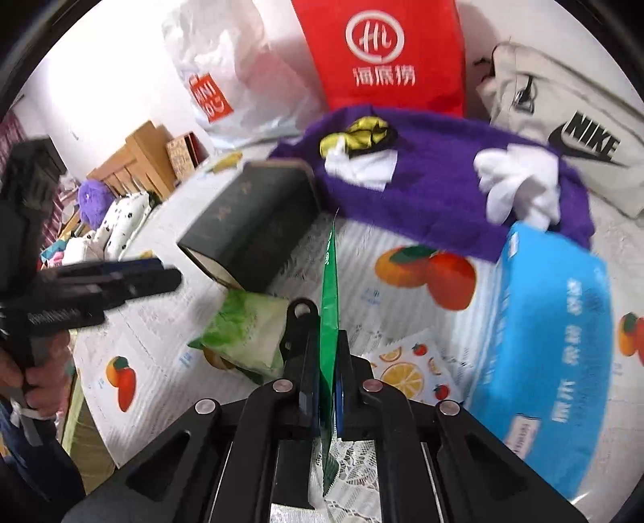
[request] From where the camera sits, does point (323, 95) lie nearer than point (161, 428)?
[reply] nope
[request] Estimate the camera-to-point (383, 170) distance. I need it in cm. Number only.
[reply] 23.0
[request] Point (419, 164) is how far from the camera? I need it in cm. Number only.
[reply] 25.9
